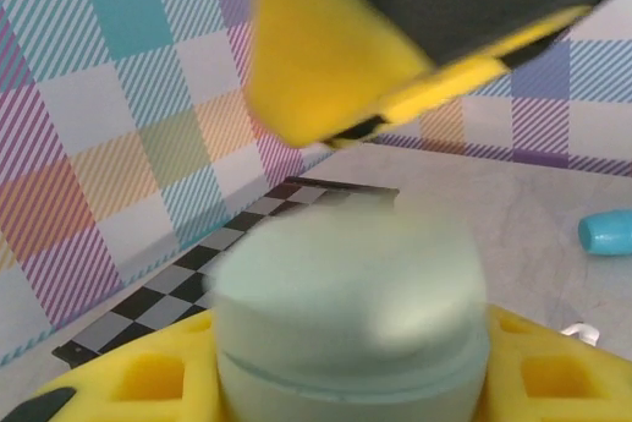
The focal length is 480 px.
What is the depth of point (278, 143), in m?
0.803
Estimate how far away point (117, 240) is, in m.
0.602
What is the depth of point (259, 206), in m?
0.630
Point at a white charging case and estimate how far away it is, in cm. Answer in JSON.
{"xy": [351, 333], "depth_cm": 5.5}
